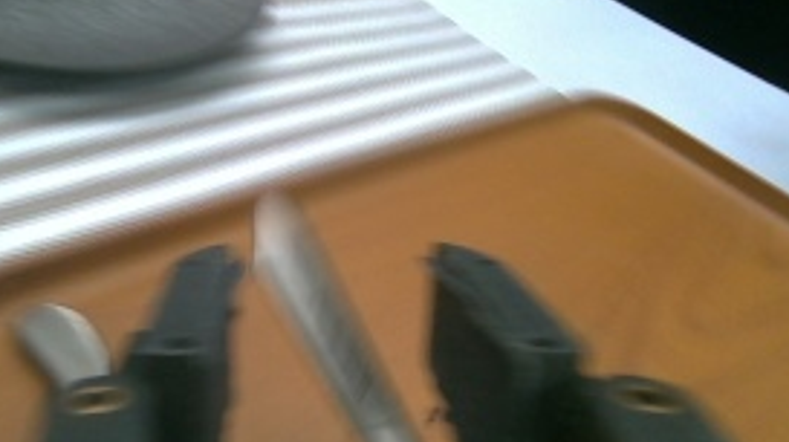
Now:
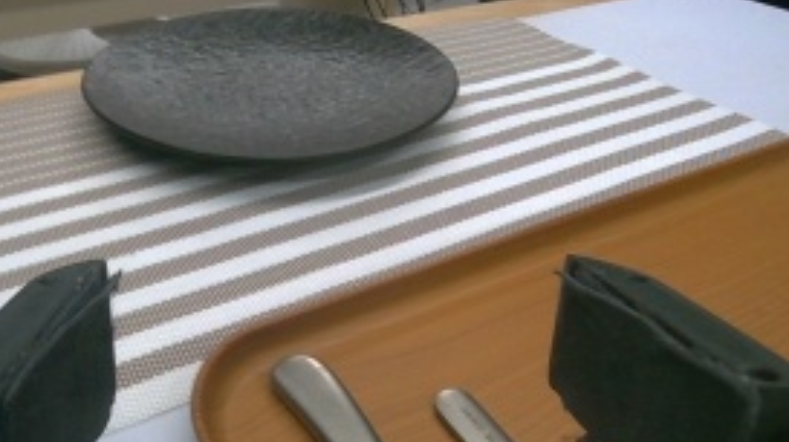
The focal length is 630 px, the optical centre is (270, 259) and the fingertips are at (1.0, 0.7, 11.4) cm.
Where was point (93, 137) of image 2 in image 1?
out of view
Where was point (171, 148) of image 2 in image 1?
out of view
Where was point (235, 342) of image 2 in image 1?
out of view
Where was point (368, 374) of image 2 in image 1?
[131, 324]
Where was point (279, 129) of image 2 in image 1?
[58, 30]
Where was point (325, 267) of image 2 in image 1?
[97, 199]
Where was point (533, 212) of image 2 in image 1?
[329, 153]
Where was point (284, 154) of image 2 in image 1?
[61, 61]
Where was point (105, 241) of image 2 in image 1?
out of view
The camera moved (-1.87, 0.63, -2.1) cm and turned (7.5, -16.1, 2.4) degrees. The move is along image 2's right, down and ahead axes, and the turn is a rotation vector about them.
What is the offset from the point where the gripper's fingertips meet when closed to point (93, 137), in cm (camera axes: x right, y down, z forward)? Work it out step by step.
Same point in image 1: out of view, so can't triangulate
Estimated depth ~ 33.5 cm
Right of the camera = (x - centre x) * depth / focal length = (93 - 270) * 33.5 / 630 = -9.4 cm
Down from the camera = (y - centre y) * depth / focal length = (137 - 259) * 33.5 / 630 = -6.5 cm
From the fingertips = (right, down, depth) - fingertips = (-9.4, -6.5, 33.5) - (1.0, 0.7, 11.4) = (-10.4, -7.2, 22.1) cm
Would closing now pinch that exact spot? no
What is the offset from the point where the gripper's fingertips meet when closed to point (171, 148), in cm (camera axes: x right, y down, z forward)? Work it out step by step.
Same point in image 1: out of view, so can't triangulate
Estimated depth ~ 28.3 cm
Right of the camera = (x - centre x) * depth / focal length = (171 - 270) * 28.3 / 630 = -4.4 cm
Down from the camera = (y - centre y) * depth / focal length = (148 - 259) * 28.3 / 630 = -5.0 cm
From the fingertips = (right, down, depth) - fingertips = (-4.4, -5.0, 28.3) - (1.0, 0.7, 11.4) = (-5.4, -5.7, 16.9) cm
Would closing now pinch that exact spot? no
